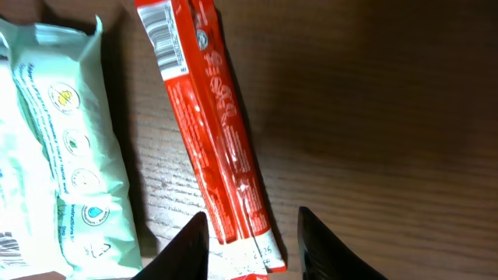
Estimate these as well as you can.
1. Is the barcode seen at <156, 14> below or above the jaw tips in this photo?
above
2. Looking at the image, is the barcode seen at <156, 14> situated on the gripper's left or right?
left
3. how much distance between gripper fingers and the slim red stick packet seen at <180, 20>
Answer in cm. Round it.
9 cm
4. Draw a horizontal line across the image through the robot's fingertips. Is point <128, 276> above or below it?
below
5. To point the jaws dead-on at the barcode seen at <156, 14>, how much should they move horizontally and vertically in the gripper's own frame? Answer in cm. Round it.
left: 4 cm and up: 8 cm
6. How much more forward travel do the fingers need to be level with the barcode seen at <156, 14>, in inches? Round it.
2 in
